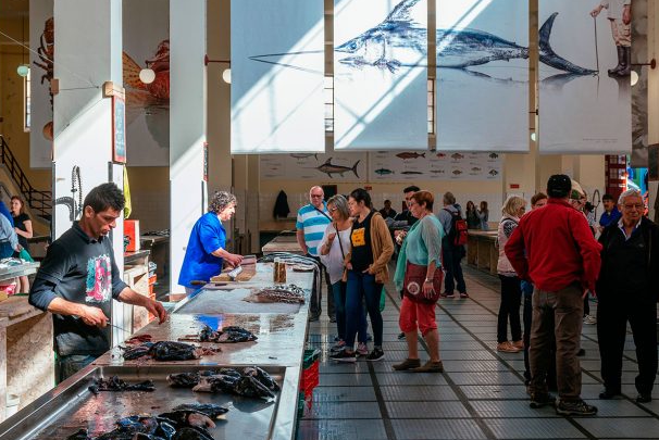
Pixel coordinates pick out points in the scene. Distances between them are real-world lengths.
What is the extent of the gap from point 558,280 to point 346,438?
1900 millimetres

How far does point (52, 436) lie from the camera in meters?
2.90

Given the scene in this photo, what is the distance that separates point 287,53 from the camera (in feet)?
45.8

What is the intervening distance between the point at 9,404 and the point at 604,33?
1116cm

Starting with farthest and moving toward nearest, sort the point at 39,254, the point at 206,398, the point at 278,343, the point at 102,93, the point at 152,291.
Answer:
the point at 39,254
the point at 152,291
the point at 102,93
the point at 278,343
the point at 206,398

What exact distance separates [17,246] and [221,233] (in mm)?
4414

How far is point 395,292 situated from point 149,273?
4.95 meters

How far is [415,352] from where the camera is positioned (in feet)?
25.7

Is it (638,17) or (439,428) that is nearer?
(439,428)

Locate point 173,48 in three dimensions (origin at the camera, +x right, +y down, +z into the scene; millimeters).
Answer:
(-2549, -2810, 13965)

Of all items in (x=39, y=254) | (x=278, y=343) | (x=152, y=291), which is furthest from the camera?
(x=39, y=254)

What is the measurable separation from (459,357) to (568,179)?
2.72 metres

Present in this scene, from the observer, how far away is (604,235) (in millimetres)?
6864

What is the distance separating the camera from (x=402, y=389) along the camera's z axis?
7.15 meters

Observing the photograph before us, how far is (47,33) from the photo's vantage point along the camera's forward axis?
16.7 metres

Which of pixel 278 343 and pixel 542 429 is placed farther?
pixel 542 429

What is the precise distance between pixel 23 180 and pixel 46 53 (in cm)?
636

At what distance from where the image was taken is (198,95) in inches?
547

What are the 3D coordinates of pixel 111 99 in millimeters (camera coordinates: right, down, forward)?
(-2083, -1156, 8215)

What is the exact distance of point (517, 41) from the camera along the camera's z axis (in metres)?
14.0

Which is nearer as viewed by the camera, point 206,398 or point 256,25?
point 206,398

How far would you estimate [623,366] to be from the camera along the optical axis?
26.9ft

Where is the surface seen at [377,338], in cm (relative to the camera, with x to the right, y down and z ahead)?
(47, 114, 836)
